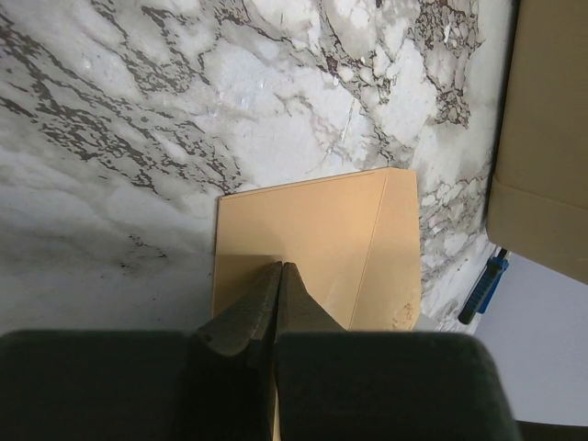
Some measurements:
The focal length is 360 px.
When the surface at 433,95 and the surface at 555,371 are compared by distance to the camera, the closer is the surface at 433,95.
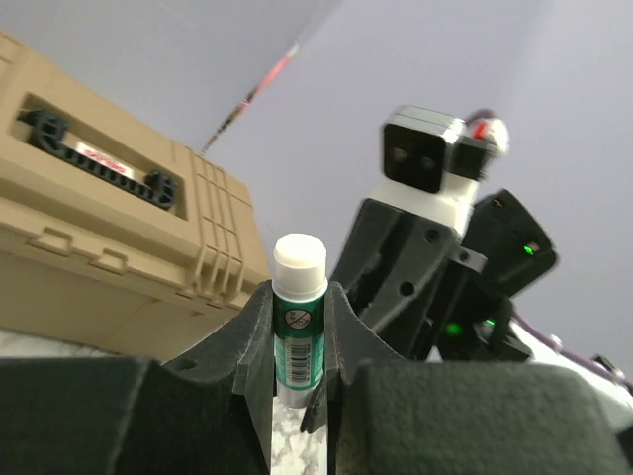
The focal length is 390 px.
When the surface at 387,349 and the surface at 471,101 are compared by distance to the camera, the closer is the surface at 387,349.
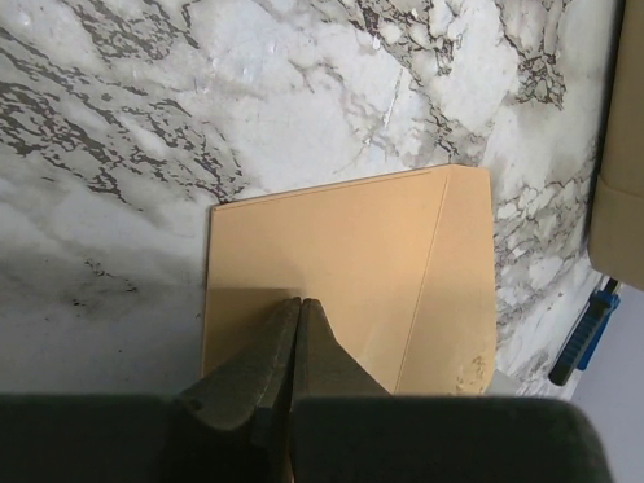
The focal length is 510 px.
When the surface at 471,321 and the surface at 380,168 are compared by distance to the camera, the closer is the surface at 380,168.
